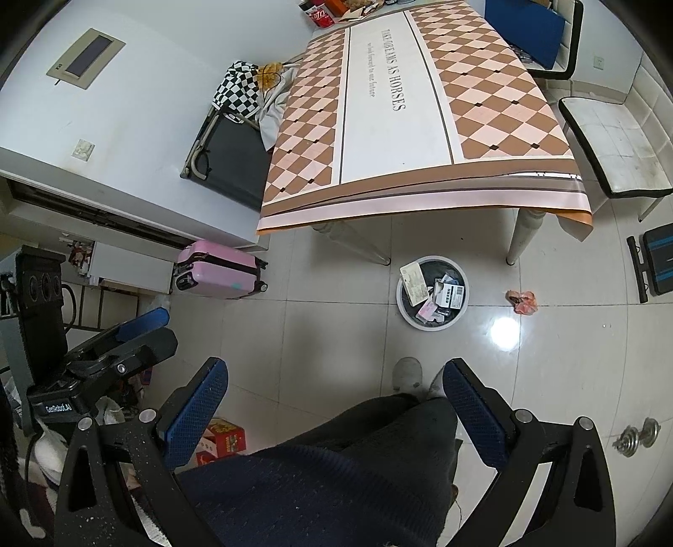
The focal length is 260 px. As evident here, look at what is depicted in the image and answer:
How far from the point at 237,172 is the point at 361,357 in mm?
1129

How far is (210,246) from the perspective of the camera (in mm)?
1258

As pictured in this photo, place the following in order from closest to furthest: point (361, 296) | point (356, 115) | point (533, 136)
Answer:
point (533, 136)
point (356, 115)
point (361, 296)

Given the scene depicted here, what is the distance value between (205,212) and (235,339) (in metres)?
0.85

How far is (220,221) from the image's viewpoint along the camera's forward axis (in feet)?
4.26

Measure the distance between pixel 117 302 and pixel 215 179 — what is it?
2.61 meters

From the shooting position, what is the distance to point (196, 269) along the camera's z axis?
118.3cm

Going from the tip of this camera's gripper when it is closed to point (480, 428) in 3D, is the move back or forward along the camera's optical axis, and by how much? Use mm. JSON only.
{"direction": "back", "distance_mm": 44}

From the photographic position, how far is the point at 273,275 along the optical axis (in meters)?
1.54

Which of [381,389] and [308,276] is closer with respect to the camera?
[381,389]

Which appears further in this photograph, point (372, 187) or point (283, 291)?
point (283, 291)

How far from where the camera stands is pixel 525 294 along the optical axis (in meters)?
0.84

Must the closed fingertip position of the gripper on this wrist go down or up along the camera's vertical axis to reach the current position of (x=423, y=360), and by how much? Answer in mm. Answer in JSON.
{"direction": "down", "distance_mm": 277}

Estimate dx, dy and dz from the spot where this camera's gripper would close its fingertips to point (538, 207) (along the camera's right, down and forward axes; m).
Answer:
(0.351, -0.172, 0.199)

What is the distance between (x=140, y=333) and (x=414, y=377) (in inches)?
38.37

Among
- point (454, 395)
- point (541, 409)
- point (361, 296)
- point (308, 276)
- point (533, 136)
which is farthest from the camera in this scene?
point (308, 276)

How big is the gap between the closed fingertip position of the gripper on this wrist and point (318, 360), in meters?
1.20

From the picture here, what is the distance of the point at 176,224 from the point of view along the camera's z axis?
1206 millimetres

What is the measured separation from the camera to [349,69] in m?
0.58

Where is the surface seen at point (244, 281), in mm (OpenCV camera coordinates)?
(-503, -27, 1422)

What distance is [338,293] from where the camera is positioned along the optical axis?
1287 mm

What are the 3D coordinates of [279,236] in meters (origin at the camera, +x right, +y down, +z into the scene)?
(-0.336, -0.310, 1.581)

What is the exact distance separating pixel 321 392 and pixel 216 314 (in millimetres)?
1028

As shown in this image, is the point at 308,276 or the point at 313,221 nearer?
the point at 313,221

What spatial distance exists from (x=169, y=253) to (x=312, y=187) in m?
2.14

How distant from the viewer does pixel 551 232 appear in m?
0.81

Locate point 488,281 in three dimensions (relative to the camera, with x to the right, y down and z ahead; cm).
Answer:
(64.3, -1.9, 93.8)
